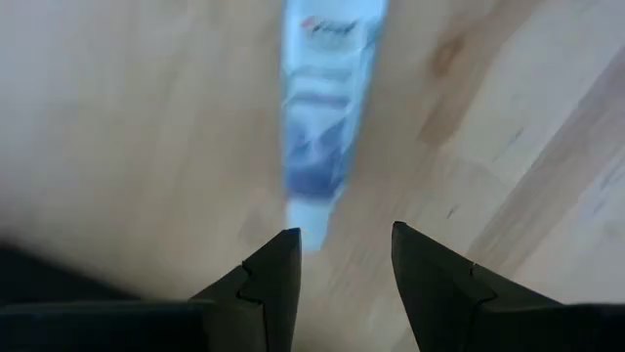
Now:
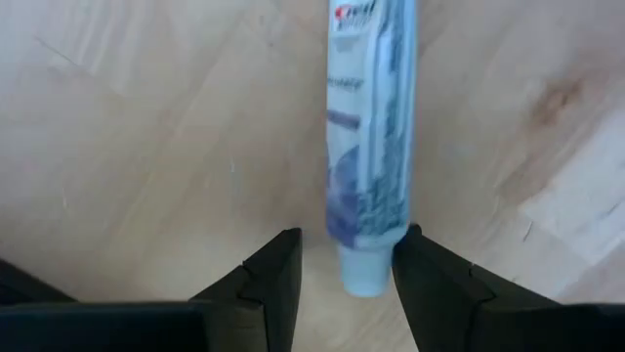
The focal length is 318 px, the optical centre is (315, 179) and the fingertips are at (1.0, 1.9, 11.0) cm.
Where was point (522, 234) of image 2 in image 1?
[448, 169]
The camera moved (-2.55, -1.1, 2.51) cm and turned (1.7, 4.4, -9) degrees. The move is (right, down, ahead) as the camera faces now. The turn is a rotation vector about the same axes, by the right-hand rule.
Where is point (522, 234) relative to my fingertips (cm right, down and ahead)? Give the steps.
In image 1: (448, 169)
Lens distortion: small
Without the rotation = (448, 169) rotated by (-1.7, -4.4, 9) degrees = (419, 197)
Shift in x = 419 − 522 = -103 px
Pixels from centre = 419 − 315 = 104 px
Depth = (focal length × move right − pixels from centre × move ahead) ÷ shift = (318 × (-2.55) − 104 × 2.51) ÷ (-103) = (-810.9 − 261.04) ÷ (-103) = -1071.94 ÷ (-103) = 10.4 cm
Right of the camera = (x − centre x) × depth ÷ focal length = (522 − 315) × 10.4 ÷ 318 = 6.8 cm
Down from the camera = (y − centre y) × depth ÷ focal length = (234 − 179) × 10.4 ÷ 318 = 1.8 cm
Offset = (right, down, depth) − fingertips = (6.8, 1.8, 10.4) − (1.0, 1.9, 11.0) = (5.8, -0.1, -0.6) cm
Would closing now pinch that exact spot? no
